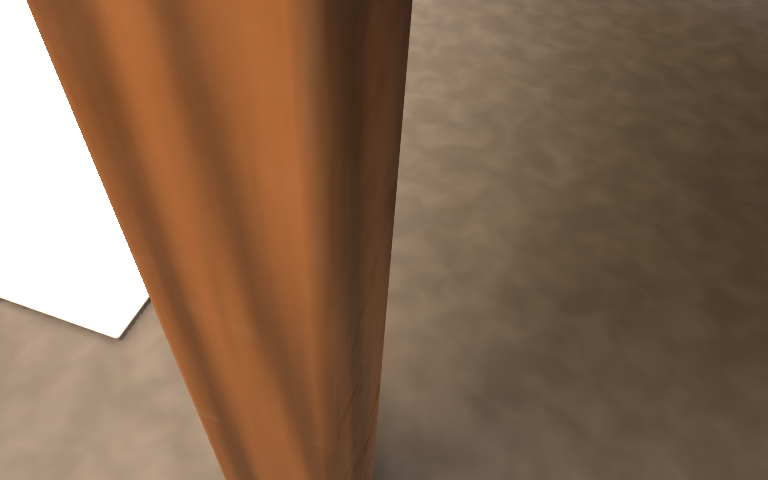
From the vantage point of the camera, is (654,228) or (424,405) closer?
(424,405)

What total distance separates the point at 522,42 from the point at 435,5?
0.192 m

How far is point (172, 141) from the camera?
188 mm

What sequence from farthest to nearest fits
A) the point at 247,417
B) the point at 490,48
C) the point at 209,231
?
1. the point at 490,48
2. the point at 247,417
3. the point at 209,231

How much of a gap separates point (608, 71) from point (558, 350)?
1.932 feet

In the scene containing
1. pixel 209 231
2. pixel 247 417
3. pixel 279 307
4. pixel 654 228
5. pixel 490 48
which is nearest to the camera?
pixel 209 231

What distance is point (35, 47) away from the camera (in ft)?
3.361

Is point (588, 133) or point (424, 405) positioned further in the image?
point (588, 133)

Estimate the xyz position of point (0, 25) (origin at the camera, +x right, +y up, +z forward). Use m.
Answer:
(-0.658, 0.368, 1.062)

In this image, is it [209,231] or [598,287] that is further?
[598,287]

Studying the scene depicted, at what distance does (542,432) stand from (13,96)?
2.912ft

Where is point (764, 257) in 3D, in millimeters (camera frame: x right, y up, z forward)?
(496, -23, 807)

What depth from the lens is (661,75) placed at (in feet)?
3.512

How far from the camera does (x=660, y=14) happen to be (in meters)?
1.208

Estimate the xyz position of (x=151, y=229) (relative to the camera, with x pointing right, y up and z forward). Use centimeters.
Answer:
(-8.6, 0.4, 22.8)

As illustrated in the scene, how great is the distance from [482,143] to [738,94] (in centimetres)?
47.4

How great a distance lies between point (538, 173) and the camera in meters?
0.893

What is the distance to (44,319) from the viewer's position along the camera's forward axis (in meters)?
0.698

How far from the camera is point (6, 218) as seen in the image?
78.0cm

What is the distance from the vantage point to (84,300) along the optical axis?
2.313 ft

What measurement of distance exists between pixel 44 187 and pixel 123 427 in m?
0.374

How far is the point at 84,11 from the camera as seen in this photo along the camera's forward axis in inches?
6.37

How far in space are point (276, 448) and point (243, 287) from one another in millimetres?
156
